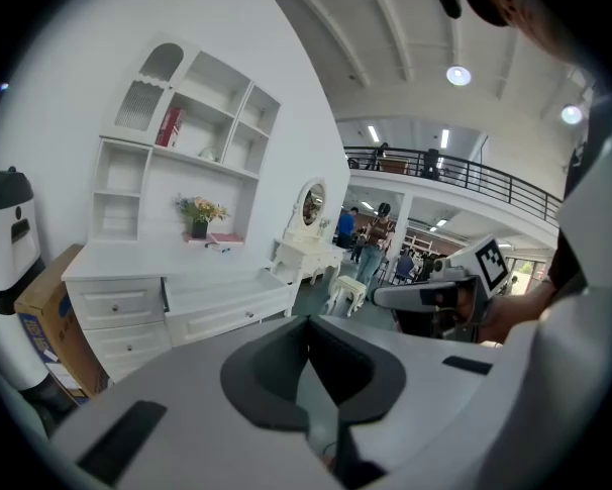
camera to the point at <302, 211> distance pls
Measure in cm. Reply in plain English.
Looking through the camera, the point at <302, 211> is about 186.3 centimetres away.
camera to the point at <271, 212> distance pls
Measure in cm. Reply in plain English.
Looking through the camera, the point at <271, 212> is about 153.8 centimetres away.
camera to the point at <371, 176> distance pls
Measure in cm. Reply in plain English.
Looking through the camera, the point at <371, 176> is about 425.1 centimetres away.
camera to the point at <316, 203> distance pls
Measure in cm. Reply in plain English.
Looking through the camera, the point at <316, 203> is about 214.0 centimetres away.
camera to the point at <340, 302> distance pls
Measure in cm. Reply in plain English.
Looking through the camera, the point at <340, 302> is about 223.7 centimetres away.
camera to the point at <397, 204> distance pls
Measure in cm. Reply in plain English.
Looking through the camera, the point at <397, 204> is about 483.6 centimetres away.
